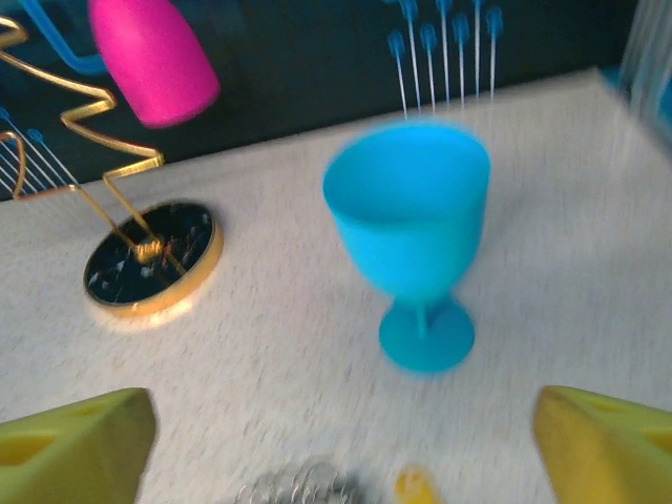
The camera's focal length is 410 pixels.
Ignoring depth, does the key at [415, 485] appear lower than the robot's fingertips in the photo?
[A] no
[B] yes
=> B
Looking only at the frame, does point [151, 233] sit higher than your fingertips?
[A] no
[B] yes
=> B
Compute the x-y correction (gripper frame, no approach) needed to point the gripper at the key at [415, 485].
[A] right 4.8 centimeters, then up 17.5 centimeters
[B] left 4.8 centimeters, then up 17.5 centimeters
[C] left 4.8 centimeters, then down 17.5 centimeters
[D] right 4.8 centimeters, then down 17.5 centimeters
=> D
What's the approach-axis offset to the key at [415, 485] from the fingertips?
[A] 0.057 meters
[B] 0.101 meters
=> B
